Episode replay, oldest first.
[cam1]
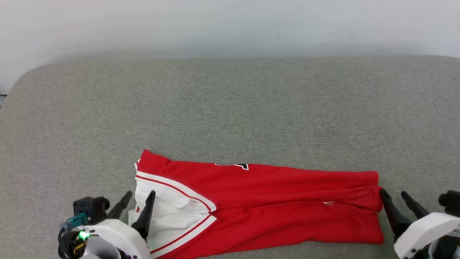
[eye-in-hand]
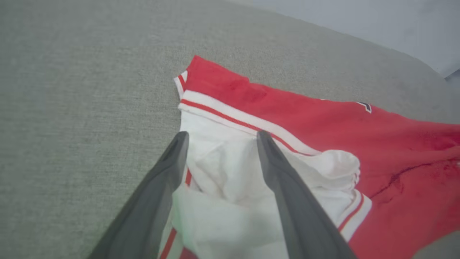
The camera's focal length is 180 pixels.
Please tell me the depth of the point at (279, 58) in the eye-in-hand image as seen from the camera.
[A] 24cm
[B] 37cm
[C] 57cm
A
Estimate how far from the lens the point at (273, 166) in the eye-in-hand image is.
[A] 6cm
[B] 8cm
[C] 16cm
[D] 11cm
B
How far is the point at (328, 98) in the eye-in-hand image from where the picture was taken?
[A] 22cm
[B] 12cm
A
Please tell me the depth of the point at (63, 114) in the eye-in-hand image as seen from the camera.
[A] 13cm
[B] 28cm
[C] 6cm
A
